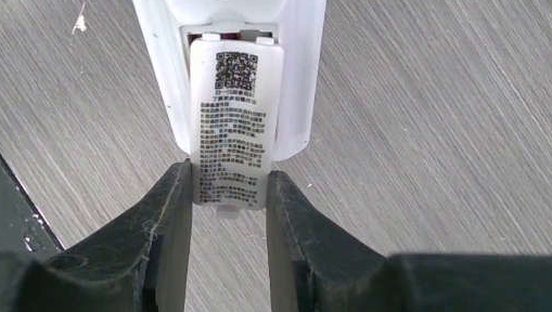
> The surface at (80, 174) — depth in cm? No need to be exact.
33 cm
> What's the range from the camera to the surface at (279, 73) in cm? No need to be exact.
12 cm
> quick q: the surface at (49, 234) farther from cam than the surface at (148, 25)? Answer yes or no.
Yes
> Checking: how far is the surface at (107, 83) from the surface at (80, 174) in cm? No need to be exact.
7 cm
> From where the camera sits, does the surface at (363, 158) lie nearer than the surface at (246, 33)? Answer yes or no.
No
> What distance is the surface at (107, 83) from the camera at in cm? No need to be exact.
32 cm
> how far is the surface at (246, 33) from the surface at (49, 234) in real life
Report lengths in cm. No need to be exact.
28 cm
